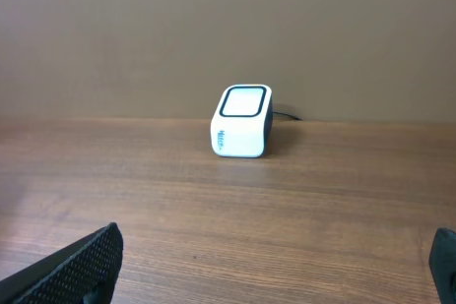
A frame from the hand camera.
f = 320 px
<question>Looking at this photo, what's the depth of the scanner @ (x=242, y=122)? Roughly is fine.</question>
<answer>The depth is 20 inches.</answer>
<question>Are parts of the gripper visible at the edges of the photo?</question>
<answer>Yes, dark parts of the gripper are visible at the edges.</answer>
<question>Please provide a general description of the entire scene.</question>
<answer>A small, boxy white device with dark blue sides and a dark-framed panel rests near the far edge of a brown wood-grain surface. A dark cable extends behind it, and a plain wall or panel stands in the background. Dark gripper fingers appear in the lower corners, and the rest of the surface is largely empty.</answer>
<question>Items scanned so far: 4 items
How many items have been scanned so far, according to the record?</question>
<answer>4 items</answer>
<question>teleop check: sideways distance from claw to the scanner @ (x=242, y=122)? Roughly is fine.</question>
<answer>Around 2 inches left.</answer>
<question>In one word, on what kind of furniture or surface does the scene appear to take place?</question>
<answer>Table</answer>
